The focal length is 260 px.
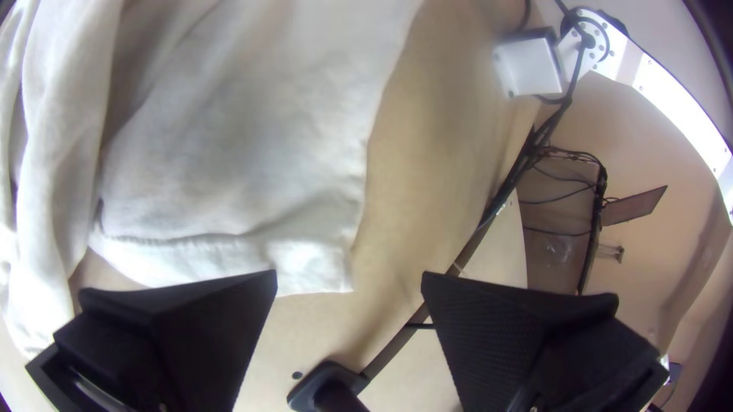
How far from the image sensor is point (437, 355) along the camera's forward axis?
0.22 m

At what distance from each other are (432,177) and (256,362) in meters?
0.16

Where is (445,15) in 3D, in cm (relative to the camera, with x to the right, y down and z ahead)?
(7.5, -15.0, 15.1)

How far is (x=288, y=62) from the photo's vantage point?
0.11 metres

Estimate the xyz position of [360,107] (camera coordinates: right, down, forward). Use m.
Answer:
(0.006, -0.054, 0.128)

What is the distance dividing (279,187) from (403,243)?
85 mm

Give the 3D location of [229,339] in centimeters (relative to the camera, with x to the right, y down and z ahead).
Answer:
(-3.7, 4.0, 6.9)

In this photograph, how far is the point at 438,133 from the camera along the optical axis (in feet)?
0.53

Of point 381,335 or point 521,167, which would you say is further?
point 521,167

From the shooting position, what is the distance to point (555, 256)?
1.665 feet

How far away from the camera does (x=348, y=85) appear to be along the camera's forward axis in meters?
0.12

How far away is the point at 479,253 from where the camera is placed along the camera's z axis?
8.53 inches

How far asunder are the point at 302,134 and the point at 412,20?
0.11 metres

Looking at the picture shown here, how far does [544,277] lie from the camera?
53.0 cm

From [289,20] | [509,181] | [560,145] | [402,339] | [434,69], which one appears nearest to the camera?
[289,20]

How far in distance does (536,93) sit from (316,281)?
0.843 ft

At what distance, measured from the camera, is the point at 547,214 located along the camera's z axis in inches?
20.05

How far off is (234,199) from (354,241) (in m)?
0.07

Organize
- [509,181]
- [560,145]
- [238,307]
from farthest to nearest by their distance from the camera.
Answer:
[560,145] > [509,181] > [238,307]

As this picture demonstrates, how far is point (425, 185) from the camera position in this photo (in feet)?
0.53

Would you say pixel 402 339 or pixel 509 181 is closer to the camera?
pixel 402 339

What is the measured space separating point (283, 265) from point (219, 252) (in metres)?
0.03

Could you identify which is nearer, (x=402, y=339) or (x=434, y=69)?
(x=434, y=69)
